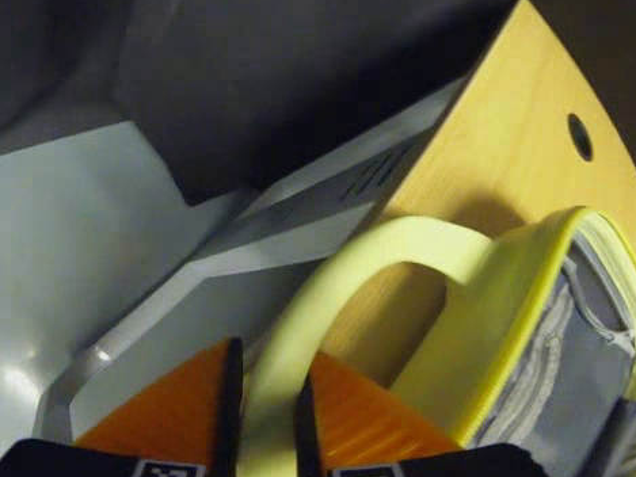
Operator: Is point (616,105) more than 40 in from where the picture was taken? Return a boolean.
Robot: false
Operator: Let me know whether point (339,65) is farther from the camera than 10 in. Return a boolean.
Robot: true
Operator: Depth reading at point (336,134), in inches? Leave out the unit.
Robot: 28.8
Operator: Order point (163,153) and point (210,88) by distance to the camera: which is closest?
Robot: point (210,88)
Operator: From the camera, how far is point (52,138), in inches? Leave out the unit.
Robot: 27.0
